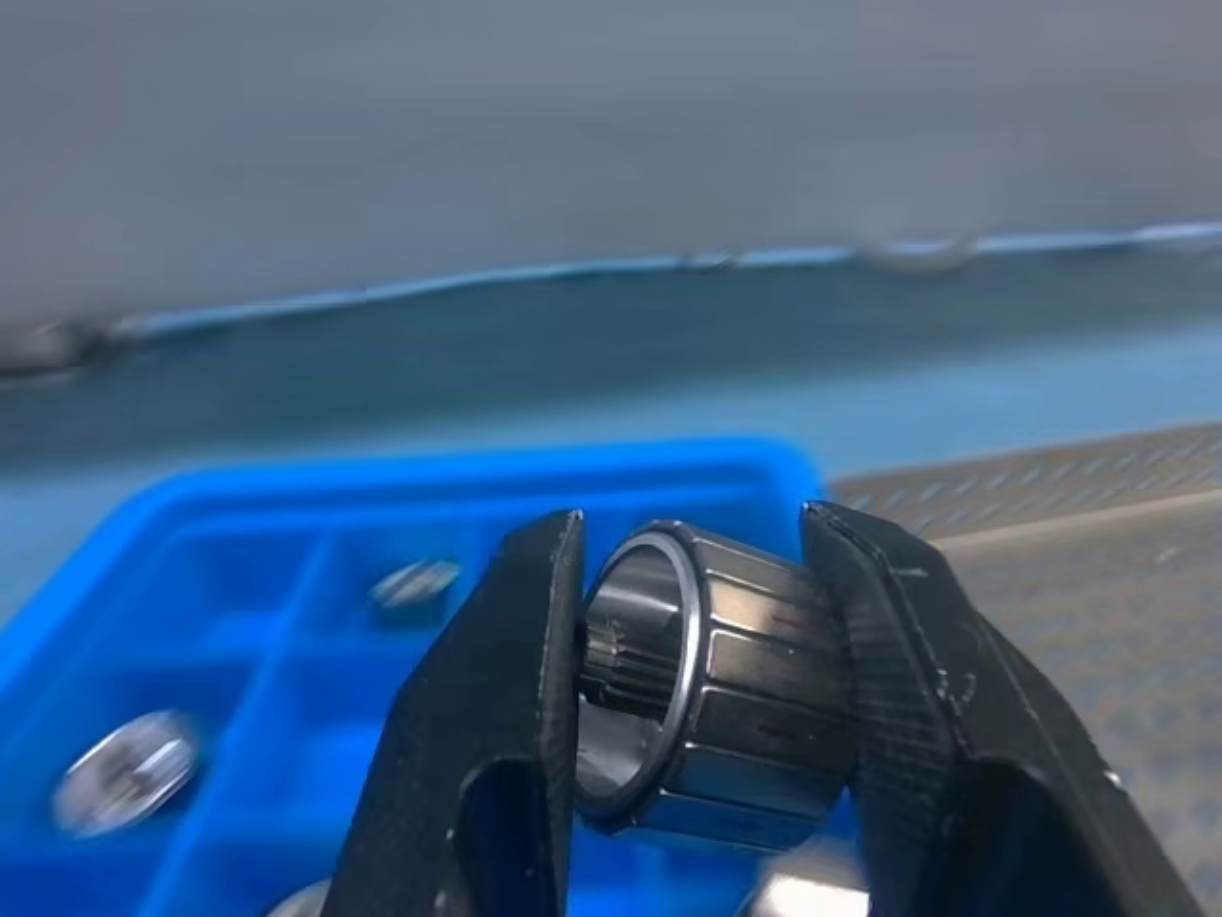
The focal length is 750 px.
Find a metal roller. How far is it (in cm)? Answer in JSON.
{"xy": [715, 725], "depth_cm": 7.4}
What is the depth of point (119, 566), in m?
0.23
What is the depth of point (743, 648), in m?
0.08
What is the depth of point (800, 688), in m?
0.08
